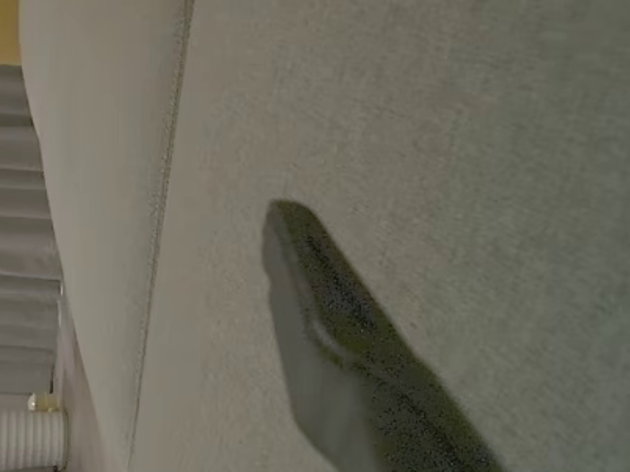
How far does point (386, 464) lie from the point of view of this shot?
7.9 centimetres
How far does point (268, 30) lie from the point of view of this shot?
29.7 centimetres
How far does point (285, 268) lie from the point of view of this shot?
10.1 centimetres
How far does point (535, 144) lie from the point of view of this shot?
17.7 centimetres
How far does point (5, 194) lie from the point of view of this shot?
390.6 centimetres
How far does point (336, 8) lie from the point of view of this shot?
24.8 centimetres
